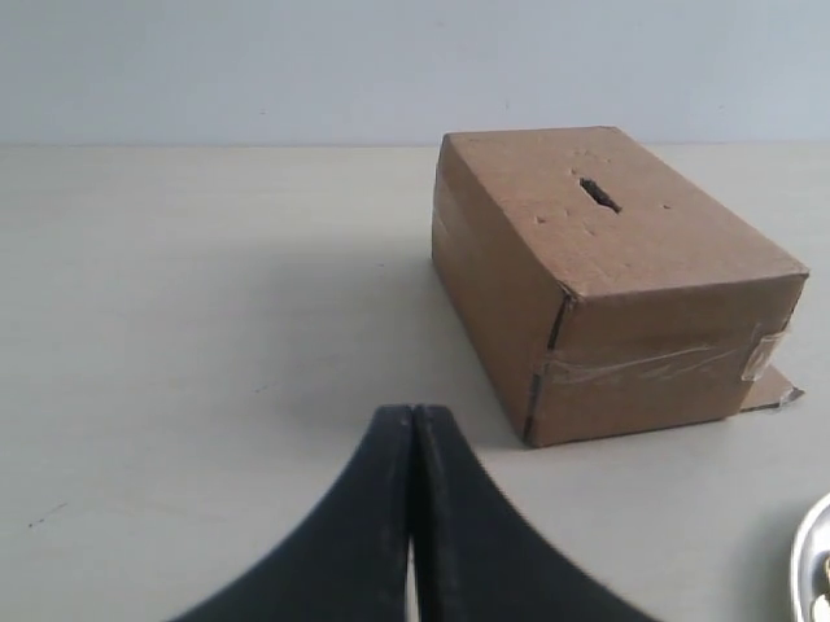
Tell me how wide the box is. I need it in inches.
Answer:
Approx. 8.3 in.
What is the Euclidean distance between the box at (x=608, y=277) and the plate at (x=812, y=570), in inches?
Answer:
Approx. 6.2 in.
